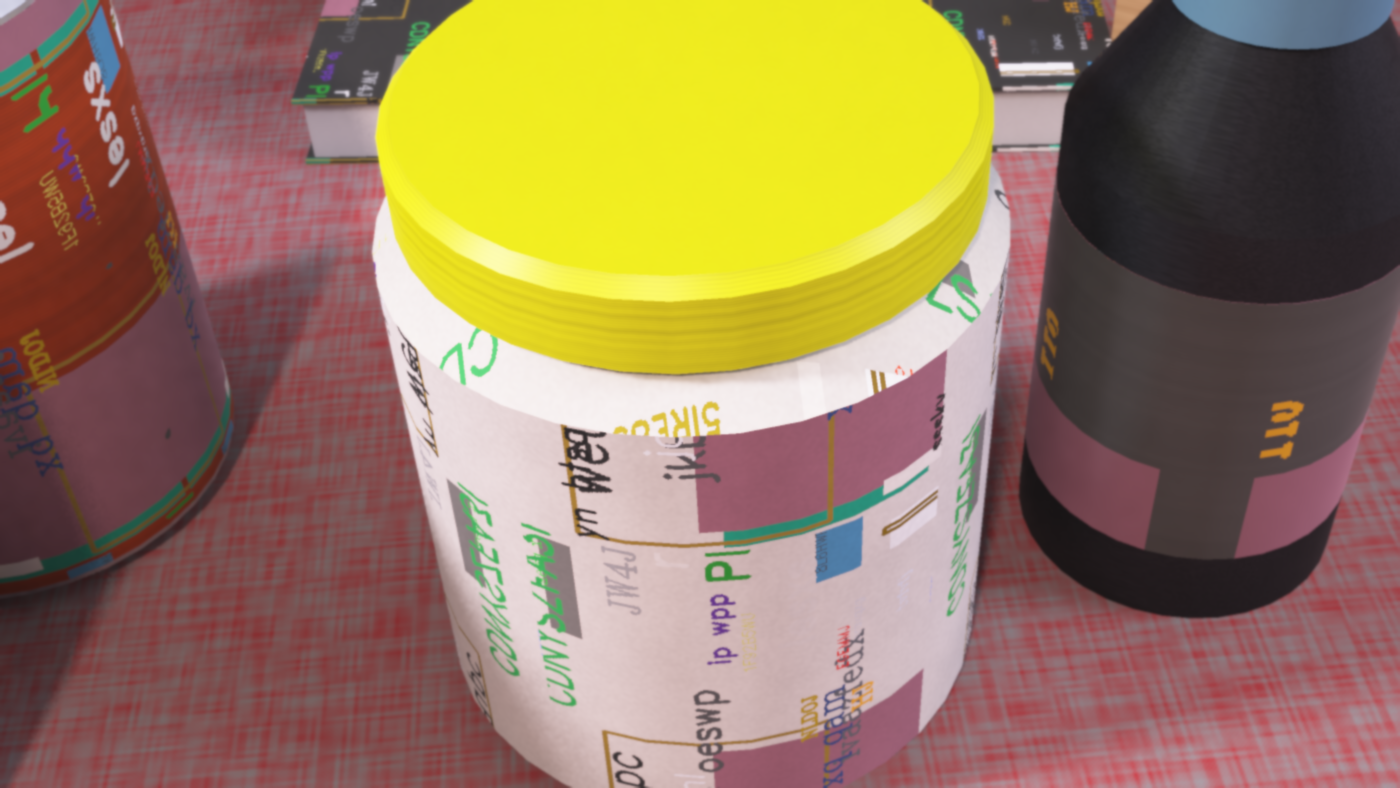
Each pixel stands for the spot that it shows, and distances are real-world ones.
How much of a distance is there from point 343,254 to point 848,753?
0.17 m

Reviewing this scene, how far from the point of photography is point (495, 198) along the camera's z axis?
0.682 feet

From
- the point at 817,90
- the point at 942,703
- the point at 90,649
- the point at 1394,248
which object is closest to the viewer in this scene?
the point at 817,90

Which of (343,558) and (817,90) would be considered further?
(343,558)

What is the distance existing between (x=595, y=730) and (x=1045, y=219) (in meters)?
0.17

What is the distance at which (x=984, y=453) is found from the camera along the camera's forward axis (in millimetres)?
248

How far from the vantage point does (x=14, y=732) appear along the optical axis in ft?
0.93

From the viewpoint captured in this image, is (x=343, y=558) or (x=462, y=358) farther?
(x=343, y=558)

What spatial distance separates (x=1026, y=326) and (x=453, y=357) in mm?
162

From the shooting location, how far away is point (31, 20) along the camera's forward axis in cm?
24.7

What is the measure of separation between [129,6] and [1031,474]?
0.28 metres

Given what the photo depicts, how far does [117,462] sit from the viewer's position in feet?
0.96

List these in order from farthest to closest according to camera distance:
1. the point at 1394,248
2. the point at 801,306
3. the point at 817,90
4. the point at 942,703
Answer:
the point at 942,703 → the point at 1394,248 → the point at 817,90 → the point at 801,306

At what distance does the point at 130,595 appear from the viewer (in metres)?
0.30

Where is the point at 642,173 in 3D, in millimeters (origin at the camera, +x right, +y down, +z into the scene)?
(-7, -26, 210)

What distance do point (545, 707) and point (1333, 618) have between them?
0.13 meters

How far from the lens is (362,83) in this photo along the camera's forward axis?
38.8 cm

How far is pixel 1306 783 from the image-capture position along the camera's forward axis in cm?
26.7

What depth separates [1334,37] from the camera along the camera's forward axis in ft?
0.75

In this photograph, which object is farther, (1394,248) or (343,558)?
(343,558)

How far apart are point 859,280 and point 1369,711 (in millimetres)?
131

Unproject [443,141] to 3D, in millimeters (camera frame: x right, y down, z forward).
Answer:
(-32, -31, 217)

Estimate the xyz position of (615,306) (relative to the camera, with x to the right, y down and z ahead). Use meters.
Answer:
(-0.010, -0.010, 0.197)
